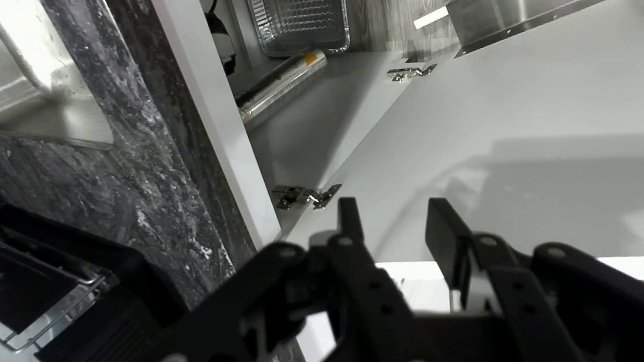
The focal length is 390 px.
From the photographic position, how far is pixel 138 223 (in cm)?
46.5

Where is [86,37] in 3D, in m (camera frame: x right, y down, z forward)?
(-0.190, -0.115, 0.315)

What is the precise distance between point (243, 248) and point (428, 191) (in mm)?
225

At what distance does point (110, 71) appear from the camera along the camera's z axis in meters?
0.32

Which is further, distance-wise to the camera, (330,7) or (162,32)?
(330,7)

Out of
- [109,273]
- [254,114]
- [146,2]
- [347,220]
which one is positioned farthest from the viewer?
[254,114]

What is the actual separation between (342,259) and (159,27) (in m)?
0.28

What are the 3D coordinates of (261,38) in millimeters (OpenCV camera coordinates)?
(-183, -432, 1195)

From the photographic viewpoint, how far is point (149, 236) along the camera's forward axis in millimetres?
471

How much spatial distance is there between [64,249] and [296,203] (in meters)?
0.34

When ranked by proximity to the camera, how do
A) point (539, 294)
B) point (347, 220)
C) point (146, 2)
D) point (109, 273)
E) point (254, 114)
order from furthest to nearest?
point (254, 114) → point (109, 273) → point (146, 2) → point (347, 220) → point (539, 294)

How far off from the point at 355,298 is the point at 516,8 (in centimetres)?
96.4

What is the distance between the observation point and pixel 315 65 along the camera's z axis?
0.91 meters

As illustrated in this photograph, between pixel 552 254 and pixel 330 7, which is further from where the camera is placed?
pixel 330 7

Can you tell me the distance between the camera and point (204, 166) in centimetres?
36.3

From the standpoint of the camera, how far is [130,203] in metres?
0.45

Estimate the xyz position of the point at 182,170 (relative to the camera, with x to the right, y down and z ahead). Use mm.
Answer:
(-124, -9, 349)

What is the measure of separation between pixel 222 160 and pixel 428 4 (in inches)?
30.67

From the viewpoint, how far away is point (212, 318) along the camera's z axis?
0.09 m

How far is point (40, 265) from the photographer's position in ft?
1.90

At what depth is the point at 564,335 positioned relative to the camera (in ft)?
0.26

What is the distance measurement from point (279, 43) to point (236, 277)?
3.832 feet
